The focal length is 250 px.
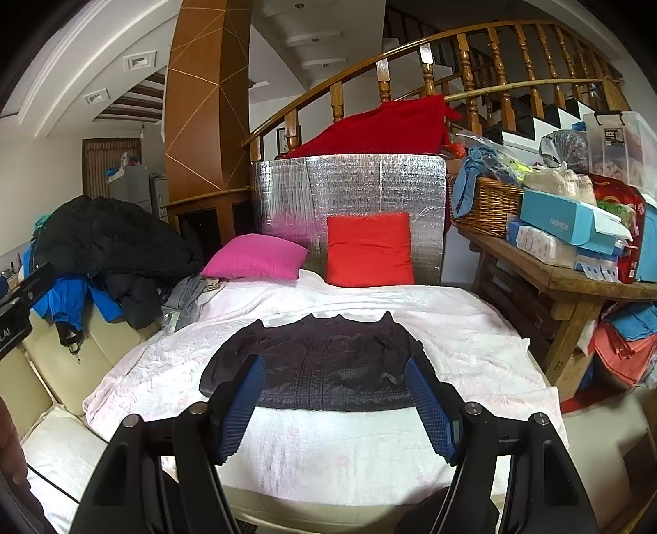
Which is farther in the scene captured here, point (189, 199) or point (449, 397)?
point (189, 199)

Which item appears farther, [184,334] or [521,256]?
[184,334]

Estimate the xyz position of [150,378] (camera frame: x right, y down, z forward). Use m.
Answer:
(-0.510, 0.251, 0.538)

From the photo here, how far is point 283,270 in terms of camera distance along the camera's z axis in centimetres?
90.9

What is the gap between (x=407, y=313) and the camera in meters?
0.770

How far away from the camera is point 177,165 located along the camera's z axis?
1013 millimetres

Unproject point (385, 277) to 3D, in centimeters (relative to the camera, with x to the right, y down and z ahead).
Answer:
(23.1, -4.6, 107.7)

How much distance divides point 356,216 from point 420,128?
56.8 centimetres

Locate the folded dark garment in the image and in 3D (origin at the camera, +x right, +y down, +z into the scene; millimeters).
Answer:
[324,370], at (-15, 163, 484)

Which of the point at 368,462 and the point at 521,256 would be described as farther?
the point at 521,256

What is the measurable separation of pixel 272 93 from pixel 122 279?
180.91 inches

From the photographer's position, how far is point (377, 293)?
0.966m

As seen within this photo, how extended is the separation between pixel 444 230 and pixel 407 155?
41.5cm

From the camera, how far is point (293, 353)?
544 mm

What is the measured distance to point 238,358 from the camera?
54.9 cm

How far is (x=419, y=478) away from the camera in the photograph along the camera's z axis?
314 mm

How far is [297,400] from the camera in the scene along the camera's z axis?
446 millimetres

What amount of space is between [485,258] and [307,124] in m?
3.912
